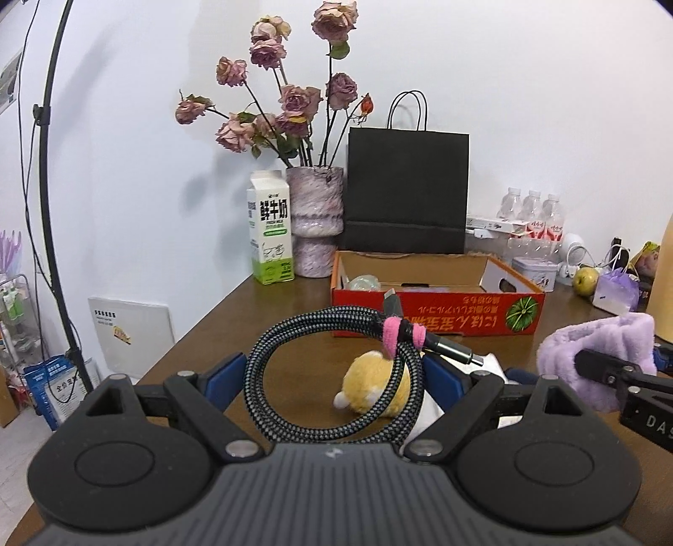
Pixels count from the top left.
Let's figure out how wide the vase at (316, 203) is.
109mm.
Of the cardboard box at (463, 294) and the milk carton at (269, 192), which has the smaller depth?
The cardboard box.
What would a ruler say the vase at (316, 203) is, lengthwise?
239mm.
